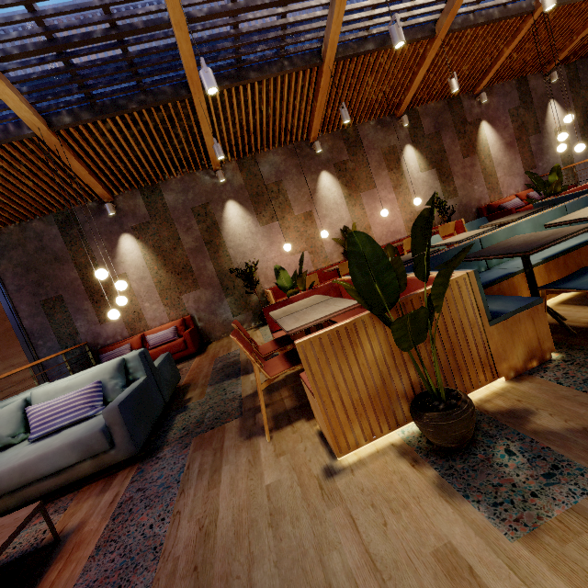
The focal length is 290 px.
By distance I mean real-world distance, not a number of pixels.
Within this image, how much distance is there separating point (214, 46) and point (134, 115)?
1975mm

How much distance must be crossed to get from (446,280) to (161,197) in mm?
7556

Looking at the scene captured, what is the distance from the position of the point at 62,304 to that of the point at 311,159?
23.6 feet

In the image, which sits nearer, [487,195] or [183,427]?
[183,427]

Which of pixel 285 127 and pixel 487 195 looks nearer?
pixel 285 127

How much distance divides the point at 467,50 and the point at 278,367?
9.28 metres

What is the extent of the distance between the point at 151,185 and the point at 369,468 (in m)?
7.75

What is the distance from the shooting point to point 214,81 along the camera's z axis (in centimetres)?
359

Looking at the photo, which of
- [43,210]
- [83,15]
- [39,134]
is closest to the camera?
[39,134]

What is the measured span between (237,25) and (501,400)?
637 cm

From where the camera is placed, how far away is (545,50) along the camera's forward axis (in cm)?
838

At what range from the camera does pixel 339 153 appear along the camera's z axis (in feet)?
26.6

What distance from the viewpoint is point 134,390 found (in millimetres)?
3031

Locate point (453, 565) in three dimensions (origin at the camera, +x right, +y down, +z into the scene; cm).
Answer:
(59, 100, 108)

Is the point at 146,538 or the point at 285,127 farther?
the point at 285,127

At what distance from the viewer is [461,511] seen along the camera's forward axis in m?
1.26

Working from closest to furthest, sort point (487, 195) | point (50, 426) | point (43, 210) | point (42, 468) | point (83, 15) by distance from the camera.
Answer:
point (42, 468)
point (50, 426)
point (43, 210)
point (487, 195)
point (83, 15)

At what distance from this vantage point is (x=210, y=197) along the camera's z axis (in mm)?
7516

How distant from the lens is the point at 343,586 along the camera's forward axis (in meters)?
1.15

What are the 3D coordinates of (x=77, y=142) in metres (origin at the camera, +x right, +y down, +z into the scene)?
(-4.20, -2.93, 5.70)

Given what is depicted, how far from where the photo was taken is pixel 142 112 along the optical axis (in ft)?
18.5

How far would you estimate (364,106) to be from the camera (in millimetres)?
7738

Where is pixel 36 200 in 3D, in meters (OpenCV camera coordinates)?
(-5.77, -2.09, 6.59)
